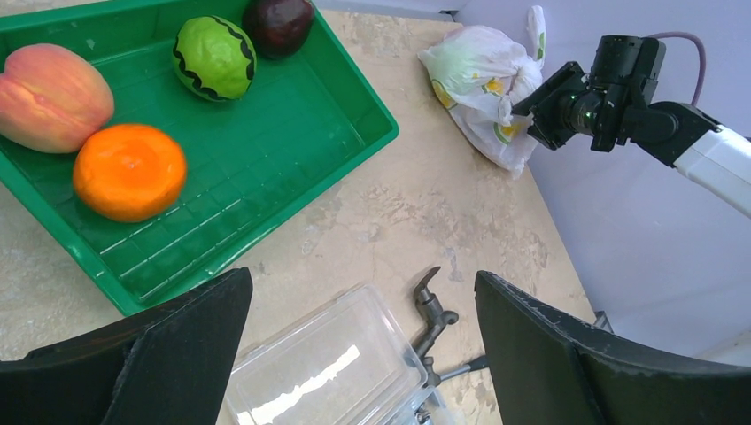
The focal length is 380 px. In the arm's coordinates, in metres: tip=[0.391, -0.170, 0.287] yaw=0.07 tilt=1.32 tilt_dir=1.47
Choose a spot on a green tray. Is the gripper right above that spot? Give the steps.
Green tray: at (274, 143)
Going straight down, the gripper lands at: (202, 340)
Error right in the picture: about 0.037 m
Error up in the picture: about 0.228 m
Picture right, in the arm's axes = (cos(yaw), sin(yaw)) = (cos(0.07), sin(0.07)) = (0.998, 0.070)
Picture up, in the arm's axes = (-sin(yaw), cos(yaw)) = (-0.070, 0.998)
Move = error right * picture right + error up * picture up = 0.037 * (0.998, 0.070) + 0.228 * (-0.070, 0.998) = (0.021, 0.230) m
Goal = tip + move = (0.391, -0.170) + (0.021, 0.230) = (0.412, 0.060) m
Distance to move = sqrt(0.021^2 + 0.230^2) = 0.231 m
Lined up (within 0.02 m)? 0.231 >= 0.02, so no
